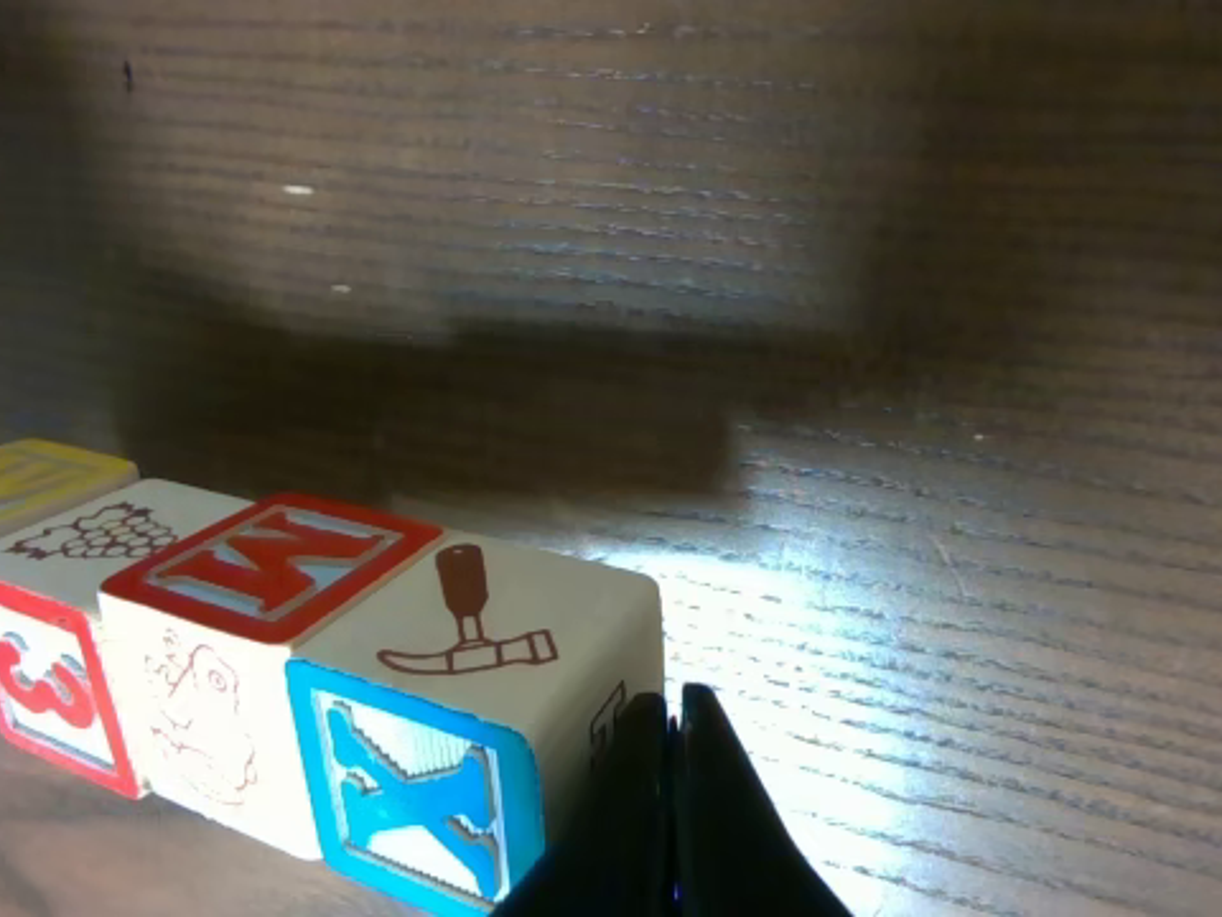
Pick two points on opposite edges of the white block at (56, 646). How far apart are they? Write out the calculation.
Actual size ≈ 3.7 cm
Opposite edges: (21, 747), (112, 492)
Apparent size = √((112 - 21)² + (747 - 492)²) = 271 px
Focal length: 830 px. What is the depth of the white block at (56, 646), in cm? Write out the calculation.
Depth = focal length × actual size / apparent size = 830 × 3.7 / 271 = 11.3 cm
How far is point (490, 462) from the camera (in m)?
0.142
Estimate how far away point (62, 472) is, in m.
0.131
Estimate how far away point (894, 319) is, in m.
0.120
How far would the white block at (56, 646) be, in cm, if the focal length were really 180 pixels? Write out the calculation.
Depth = focal length × actual size / apparent size = 180 × 3.7 / 271 = 2.5 cm
